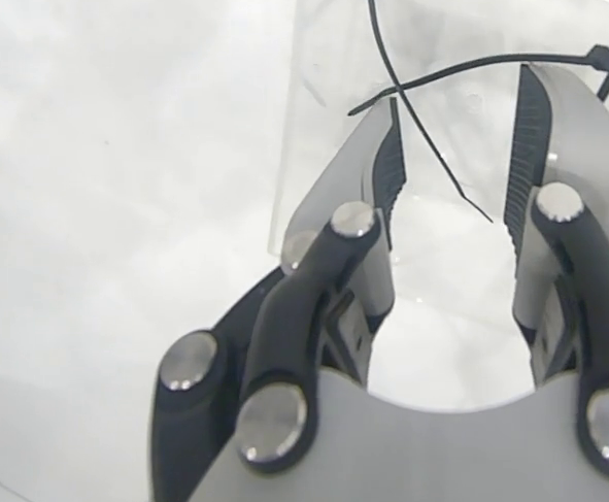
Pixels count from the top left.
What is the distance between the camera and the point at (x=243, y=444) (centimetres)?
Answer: 7.9
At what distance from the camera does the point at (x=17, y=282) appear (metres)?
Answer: 0.314
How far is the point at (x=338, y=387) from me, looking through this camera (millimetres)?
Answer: 79
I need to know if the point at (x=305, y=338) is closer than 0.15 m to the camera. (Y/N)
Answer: Y
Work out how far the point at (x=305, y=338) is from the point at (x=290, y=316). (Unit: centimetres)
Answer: 0.4
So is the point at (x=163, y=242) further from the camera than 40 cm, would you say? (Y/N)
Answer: N
